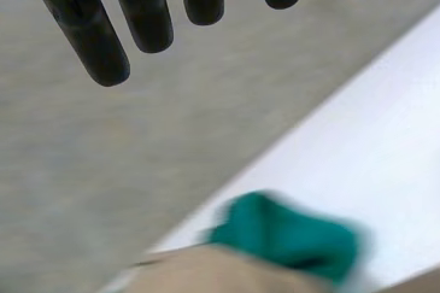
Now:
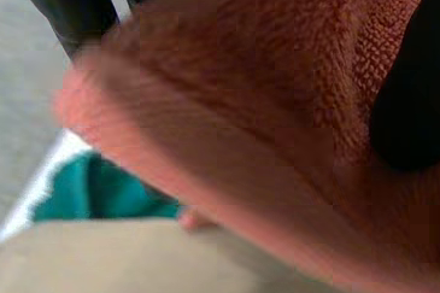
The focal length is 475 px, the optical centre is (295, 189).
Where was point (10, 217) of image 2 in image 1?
[169, 234]
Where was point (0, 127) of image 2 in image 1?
[190, 157]
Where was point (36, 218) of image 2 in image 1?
[207, 240]
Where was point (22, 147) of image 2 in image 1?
[200, 179]
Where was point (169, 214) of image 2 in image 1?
[324, 271]
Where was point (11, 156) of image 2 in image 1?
[189, 183]
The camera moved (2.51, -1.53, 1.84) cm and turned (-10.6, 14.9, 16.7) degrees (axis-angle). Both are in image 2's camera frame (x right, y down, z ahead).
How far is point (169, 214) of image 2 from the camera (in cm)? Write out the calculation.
Match in image 1: (324, 271)
Lens distortion: small
Corrected for the turn = (324, 271) rotated by (10.6, -14.9, -16.7) degrees = (211, 190)
Disparity in x = 211 - 169 = 42 px
Pixels from centre = 211 - 295 = -84 px
Depth = (focal length * move right - pixels from centre * move ahead) / disparity = (475 * 2.51 - (-84) * 1.84) / 42 = (1192.25 - (-154.56)) / 42 = 1346.81 / 42 = 32.1 cm
